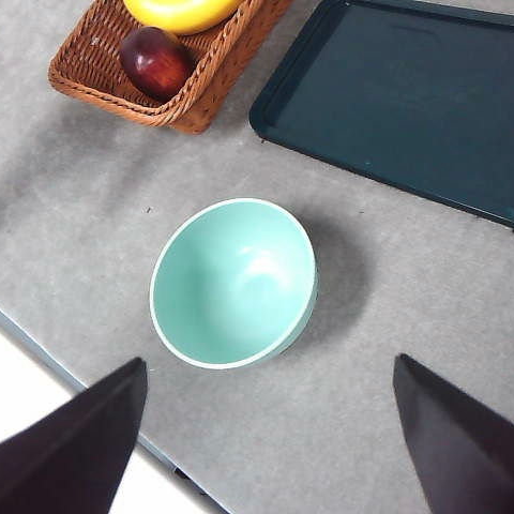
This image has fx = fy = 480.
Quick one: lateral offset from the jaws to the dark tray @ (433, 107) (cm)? right 12.6 centimetres
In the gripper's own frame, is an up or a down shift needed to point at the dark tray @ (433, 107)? up
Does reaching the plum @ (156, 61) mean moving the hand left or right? left
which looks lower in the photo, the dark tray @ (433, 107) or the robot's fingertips the robot's fingertips
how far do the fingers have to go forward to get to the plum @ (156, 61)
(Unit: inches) roughly 14.3 inches
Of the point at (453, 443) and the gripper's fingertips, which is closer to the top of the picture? the gripper's fingertips
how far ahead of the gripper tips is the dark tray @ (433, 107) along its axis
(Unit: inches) roughly 11.3 inches
